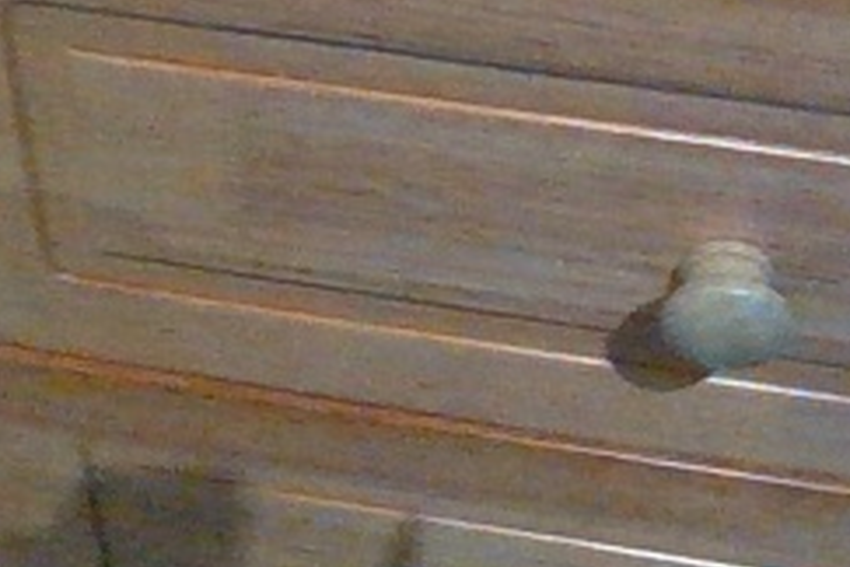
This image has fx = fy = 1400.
Say the round knob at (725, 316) is blown leftward. Does it drift toward the edge or the middle of the image?
=> the middle
Could the gripper sweep through the whole right half of the photo and hit the round knob?
=> yes
Is there more horizontal room between the drawer at (218, 502) and the left edge of the photo than between it and the right edge?
=> no
